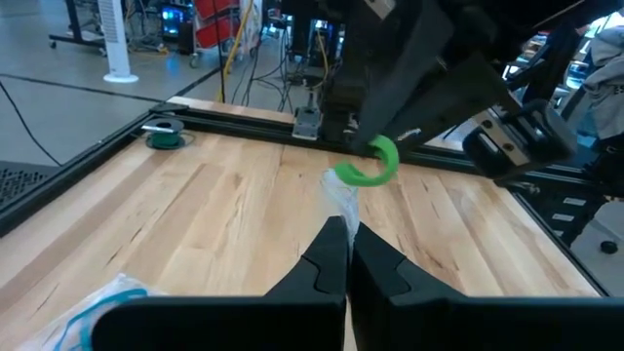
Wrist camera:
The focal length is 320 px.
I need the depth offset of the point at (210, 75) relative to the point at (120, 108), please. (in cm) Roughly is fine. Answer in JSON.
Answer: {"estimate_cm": 107}
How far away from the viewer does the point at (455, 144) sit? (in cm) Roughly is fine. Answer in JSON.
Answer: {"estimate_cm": 76}
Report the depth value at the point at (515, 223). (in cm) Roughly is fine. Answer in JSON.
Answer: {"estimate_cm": 52}
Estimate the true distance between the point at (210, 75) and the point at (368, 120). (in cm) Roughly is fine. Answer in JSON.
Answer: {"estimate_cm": 372}
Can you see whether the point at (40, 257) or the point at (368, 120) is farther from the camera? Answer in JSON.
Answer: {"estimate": "point at (40, 257)"}
